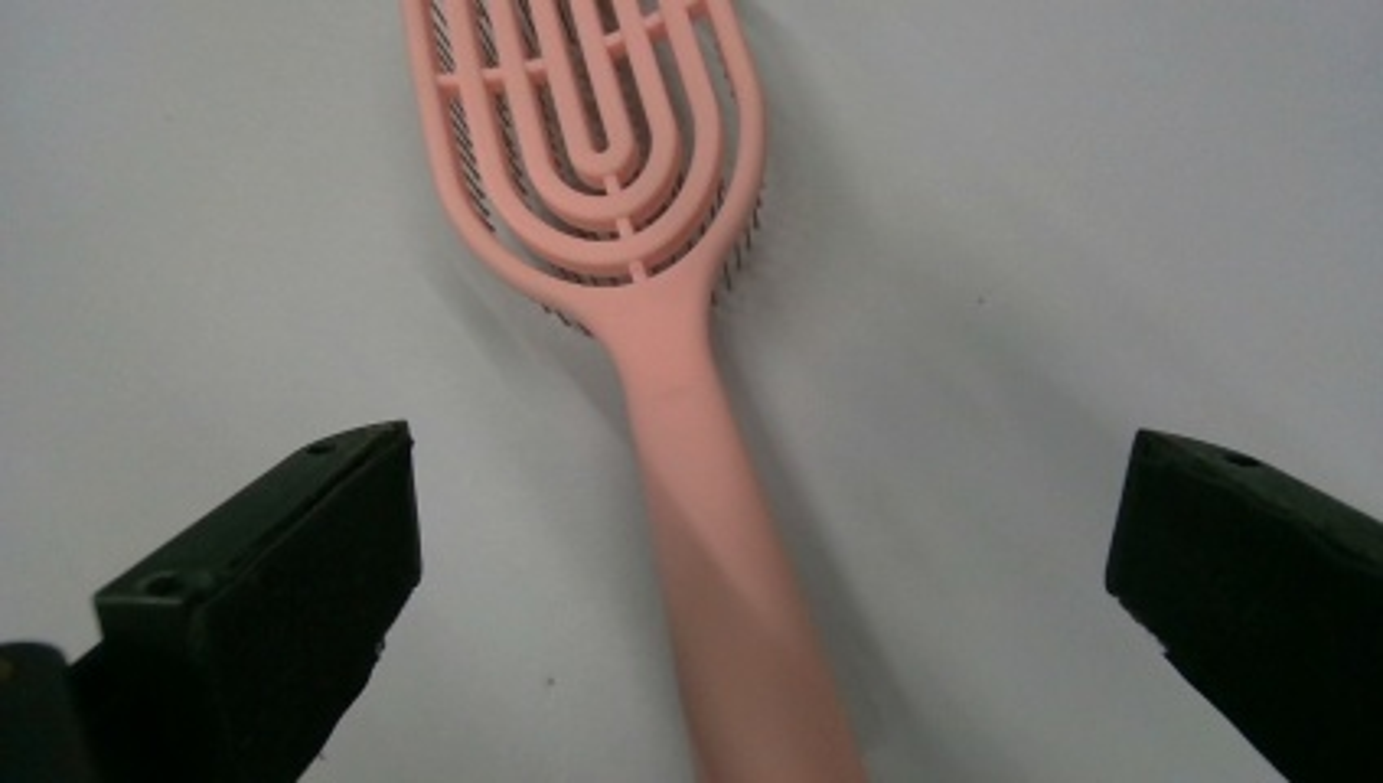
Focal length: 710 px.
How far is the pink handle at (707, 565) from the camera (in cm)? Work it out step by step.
Real span ≈ 2.4 cm
Endpoints: (662, 582), (779, 540)
Span in pixels = √((779 − 662)² + (582 − 540)²) = 124 px
Distance = focal length × real span ÷ span in pixels = 710 × 2.4 ÷ 124 = 13.7 cm
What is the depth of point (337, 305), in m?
0.181
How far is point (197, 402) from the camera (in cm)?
17.6
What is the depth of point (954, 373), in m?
0.169
